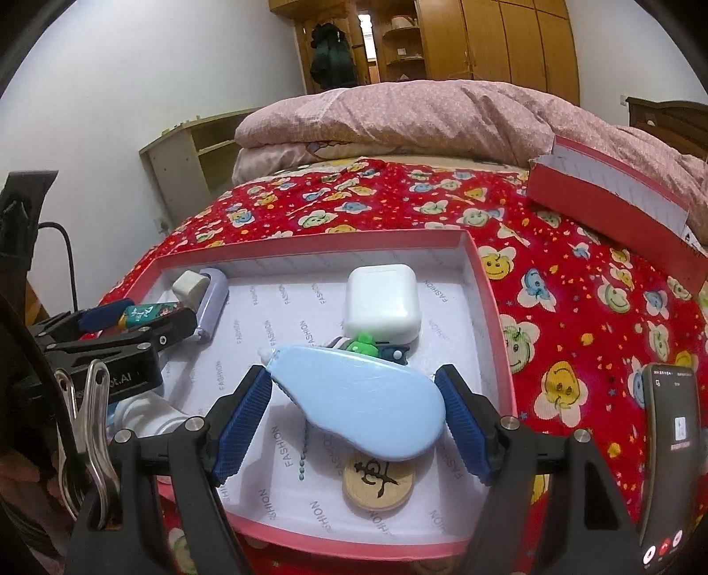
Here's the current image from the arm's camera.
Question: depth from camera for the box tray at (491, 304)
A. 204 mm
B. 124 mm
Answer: B.

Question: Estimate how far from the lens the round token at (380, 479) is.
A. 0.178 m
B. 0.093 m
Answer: B.

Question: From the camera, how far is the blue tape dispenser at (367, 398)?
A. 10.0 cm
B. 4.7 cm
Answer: A.

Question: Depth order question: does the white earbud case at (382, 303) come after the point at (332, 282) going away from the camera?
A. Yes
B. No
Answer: B.

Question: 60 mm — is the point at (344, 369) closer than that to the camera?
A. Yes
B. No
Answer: B.

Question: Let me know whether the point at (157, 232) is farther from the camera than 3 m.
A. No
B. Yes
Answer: A.

